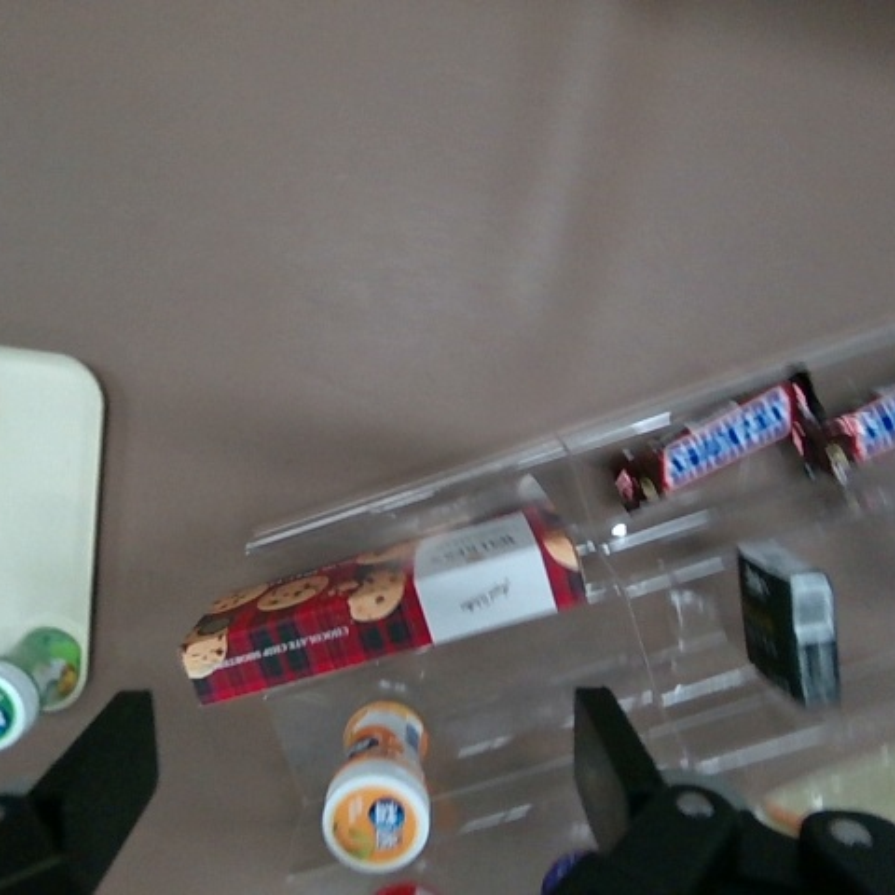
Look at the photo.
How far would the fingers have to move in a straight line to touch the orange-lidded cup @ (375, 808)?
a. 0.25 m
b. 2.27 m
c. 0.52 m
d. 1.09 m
a

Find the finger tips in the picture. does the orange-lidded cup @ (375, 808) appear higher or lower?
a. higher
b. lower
b

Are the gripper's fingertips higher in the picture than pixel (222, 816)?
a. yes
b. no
a

